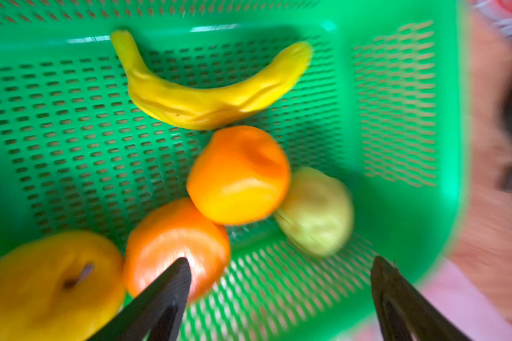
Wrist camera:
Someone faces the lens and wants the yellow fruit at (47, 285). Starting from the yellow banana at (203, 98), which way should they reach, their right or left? right
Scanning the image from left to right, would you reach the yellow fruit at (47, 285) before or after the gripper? before
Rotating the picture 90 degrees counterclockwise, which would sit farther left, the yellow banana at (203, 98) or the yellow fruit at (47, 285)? the yellow banana
